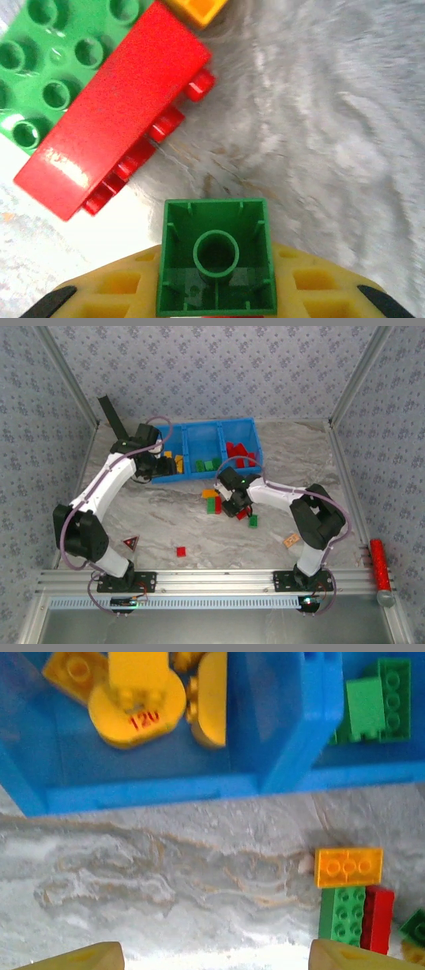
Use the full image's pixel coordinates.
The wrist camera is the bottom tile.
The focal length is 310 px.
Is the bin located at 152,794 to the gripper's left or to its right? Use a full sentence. Compared with the jaws, the bin located at 152,794 is off to the left.
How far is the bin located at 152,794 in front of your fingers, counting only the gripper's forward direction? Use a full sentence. The forward distance from the fingertips along the gripper's pointing direction to the bin located at 152,794 is 0.113 m.
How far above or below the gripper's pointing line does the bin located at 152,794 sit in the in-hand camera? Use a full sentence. In the wrist view, the vertical jog that puts the tool tip in line with the bin located at 152,794 is 0.016 m up.
